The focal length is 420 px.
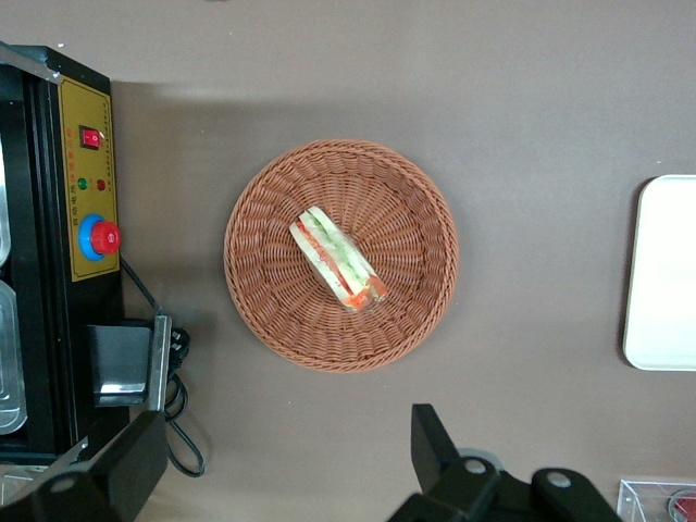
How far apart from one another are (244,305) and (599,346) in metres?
0.491

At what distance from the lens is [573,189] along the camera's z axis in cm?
55.7

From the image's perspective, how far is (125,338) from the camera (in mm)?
539

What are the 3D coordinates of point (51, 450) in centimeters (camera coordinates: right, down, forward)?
(-33.9, 20.8, 47.5)

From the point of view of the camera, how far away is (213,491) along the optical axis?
0.639 m

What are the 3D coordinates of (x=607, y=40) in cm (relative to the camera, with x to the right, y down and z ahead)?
(32.4, -28.5, 53.0)

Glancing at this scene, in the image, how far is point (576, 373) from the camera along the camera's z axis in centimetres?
59.2

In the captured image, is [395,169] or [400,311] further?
[400,311]

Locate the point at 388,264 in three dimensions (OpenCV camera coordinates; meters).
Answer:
(0.051, -0.002, 0.568)

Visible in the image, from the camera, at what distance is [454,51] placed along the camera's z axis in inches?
21.17

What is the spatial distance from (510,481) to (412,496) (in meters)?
0.035

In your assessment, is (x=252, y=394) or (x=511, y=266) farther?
(x=252, y=394)

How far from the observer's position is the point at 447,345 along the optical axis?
0.593 metres

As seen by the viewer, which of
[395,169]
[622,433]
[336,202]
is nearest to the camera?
[395,169]

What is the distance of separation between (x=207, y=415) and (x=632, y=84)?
0.736m

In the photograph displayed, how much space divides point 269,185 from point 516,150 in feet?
1.064

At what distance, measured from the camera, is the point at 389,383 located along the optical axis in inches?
23.77

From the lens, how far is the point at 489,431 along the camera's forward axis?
60.9 centimetres

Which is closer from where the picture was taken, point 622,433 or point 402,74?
point 402,74

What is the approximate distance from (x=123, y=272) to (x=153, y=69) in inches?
10.98

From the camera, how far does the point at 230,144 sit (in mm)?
564

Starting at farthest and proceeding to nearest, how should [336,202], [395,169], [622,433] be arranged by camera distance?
[622,433]
[336,202]
[395,169]

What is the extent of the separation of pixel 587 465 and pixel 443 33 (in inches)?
25.05
